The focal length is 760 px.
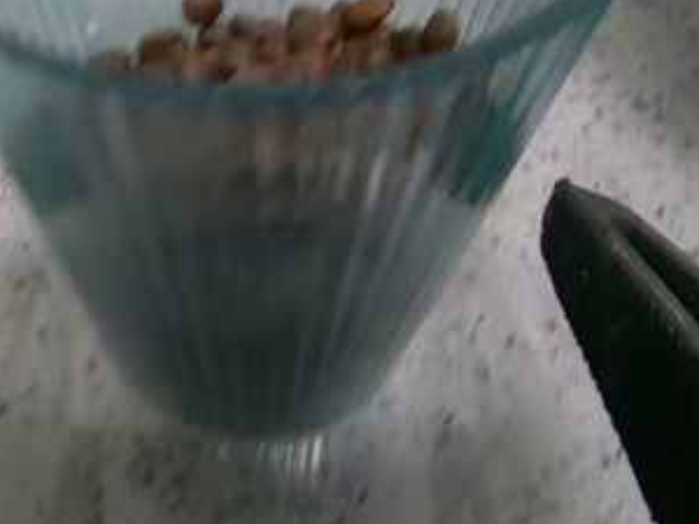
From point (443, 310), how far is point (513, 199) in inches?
1.49

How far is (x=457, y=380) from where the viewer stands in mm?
166

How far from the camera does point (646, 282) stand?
0.104 m

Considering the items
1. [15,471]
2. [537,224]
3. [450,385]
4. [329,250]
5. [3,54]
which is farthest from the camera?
[537,224]

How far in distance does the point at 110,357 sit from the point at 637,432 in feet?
0.320

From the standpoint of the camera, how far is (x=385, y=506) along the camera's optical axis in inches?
5.88

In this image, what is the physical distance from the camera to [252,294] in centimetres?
9.3

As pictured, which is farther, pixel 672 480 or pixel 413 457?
pixel 413 457

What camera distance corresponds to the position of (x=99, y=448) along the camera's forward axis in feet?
0.486

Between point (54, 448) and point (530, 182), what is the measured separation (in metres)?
0.129

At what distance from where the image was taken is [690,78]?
222mm

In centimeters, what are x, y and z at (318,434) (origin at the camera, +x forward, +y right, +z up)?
(15.5, -0.7, -3.5)

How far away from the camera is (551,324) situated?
0.176 meters

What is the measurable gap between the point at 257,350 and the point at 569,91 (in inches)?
5.54

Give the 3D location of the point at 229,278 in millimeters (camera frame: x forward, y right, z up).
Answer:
(89, -14, -2)

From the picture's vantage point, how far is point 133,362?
0.435ft

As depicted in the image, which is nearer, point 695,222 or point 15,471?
point 15,471

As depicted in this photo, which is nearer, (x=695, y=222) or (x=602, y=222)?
(x=602, y=222)

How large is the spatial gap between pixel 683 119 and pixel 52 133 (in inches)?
7.28

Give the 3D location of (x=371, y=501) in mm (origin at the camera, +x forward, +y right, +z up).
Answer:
(150, 4, -46)

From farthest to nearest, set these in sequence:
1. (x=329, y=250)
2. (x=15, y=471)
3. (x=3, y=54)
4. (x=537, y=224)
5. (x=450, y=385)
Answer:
(x=537, y=224) > (x=450, y=385) > (x=15, y=471) > (x=329, y=250) > (x=3, y=54)

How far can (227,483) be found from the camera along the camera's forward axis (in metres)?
0.148

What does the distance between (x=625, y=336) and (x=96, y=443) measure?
10.0 cm
